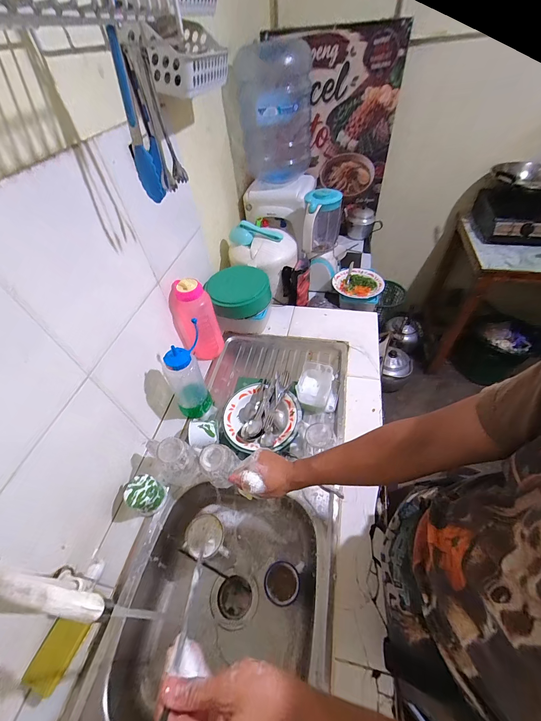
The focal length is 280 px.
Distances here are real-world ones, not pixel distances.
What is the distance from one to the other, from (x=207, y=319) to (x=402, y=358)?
1.317 m

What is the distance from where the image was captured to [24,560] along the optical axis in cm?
51.6

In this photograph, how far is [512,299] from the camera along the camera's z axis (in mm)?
1584

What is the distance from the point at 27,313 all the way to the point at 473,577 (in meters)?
0.658

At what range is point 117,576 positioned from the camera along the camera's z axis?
598 millimetres

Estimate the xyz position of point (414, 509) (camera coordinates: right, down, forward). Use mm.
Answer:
(246, 255, 484)

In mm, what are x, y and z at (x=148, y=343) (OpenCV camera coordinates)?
(-321, -46, 745)

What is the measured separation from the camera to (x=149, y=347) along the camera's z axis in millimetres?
749

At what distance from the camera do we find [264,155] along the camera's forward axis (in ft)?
3.666

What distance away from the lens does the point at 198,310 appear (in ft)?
2.628

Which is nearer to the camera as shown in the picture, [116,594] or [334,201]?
[116,594]

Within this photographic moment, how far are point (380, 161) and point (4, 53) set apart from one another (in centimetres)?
151.0

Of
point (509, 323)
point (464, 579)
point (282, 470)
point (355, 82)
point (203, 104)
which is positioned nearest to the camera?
point (464, 579)

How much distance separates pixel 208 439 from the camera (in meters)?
0.710

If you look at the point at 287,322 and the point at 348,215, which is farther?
the point at 348,215

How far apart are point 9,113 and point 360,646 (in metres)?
0.993

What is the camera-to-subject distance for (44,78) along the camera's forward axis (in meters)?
0.425

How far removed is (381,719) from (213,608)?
0.475m

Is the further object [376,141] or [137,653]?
[376,141]

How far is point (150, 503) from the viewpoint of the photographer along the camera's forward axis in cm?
61.9

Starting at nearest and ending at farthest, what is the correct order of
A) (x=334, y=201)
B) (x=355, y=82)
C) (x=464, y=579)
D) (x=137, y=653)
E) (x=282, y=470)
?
1. (x=464, y=579)
2. (x=282, y=470)
3. (x=137, y=653)
4. (x=334, y=201)
5. (x=355, y=82)

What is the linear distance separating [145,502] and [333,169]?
1701mm

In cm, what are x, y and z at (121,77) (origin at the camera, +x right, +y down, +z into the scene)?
(-21.3, -40.5, 40.6)
